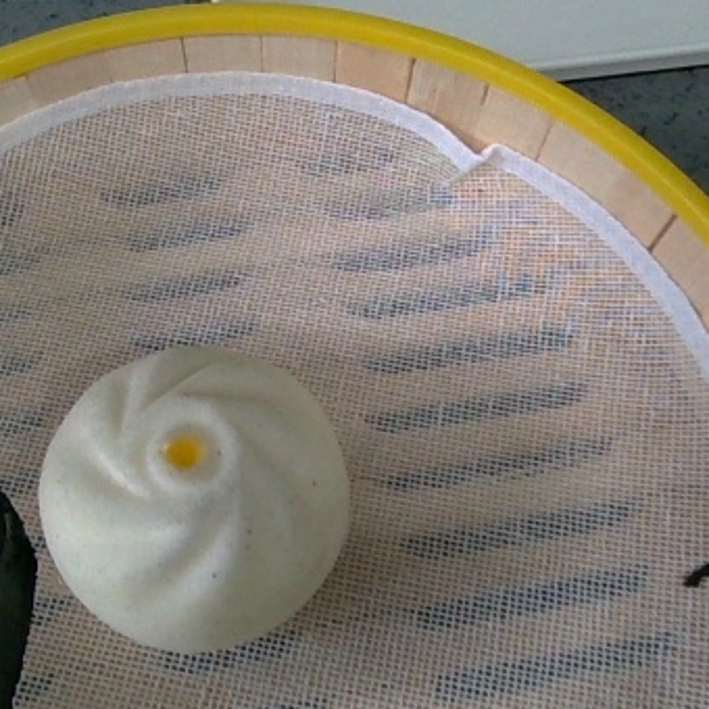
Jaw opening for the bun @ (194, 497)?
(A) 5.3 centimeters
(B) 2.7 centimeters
(A) 5.3 centimeters
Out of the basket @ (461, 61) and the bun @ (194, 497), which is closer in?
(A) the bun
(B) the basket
(A) the bun
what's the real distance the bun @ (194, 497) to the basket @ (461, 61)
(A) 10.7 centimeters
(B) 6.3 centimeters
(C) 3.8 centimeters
(A) 10.7 centimeters
